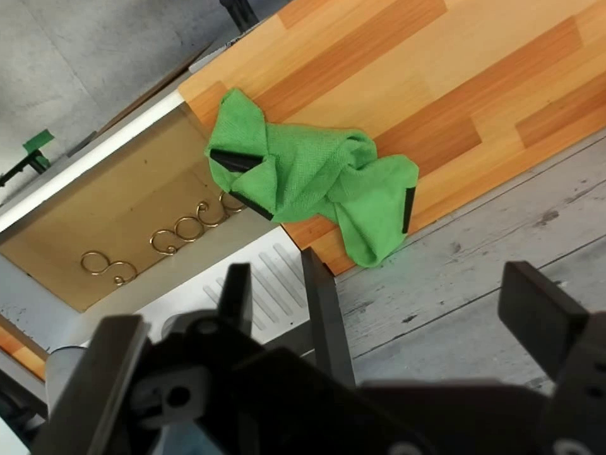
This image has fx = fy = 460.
The actual distance between the counter @ 505,57 and the point at 423,152 is close to 4.1 in.
The distance from the point at 317,255 to the cloth @ 310,171 is 4.3 in.
From the viewpoint of this photo, the counter @ 505,57 is 15.5 in away.
The cloth @ 310,171 is at a depth of 15.8 in.
The distance separating the point at 507,100 and the point at 192,101 is roughly 11.0 in.
Seen from the camera, of the point at 317,255 and the point at 192,101 the further one is the point at 317,255.
The z-distance from the camera to the point at 507,100 is 16.2 in.
